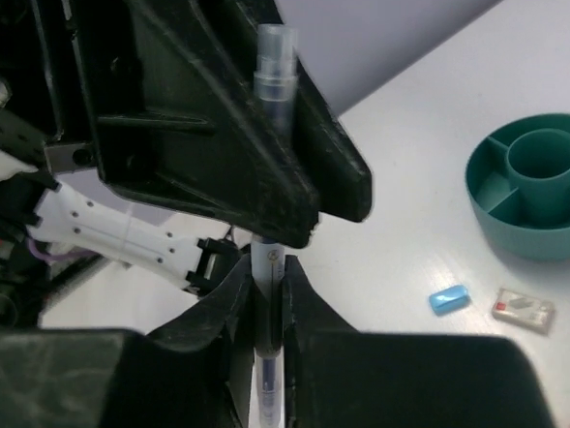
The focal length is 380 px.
> How far is the organizer located at 538,194 from me, looking through this camera? Tell me briefly.
Roughly 379 millimetres.
> How far is the spot at pixel 180,81 from me, looking through this camera? Tell me briefly.
Roughly 98 millimetres.
> How far is the spot at pixel 231,233 from me, looking through this camera? Tell me briefly.
Roughly 708 millimetres.
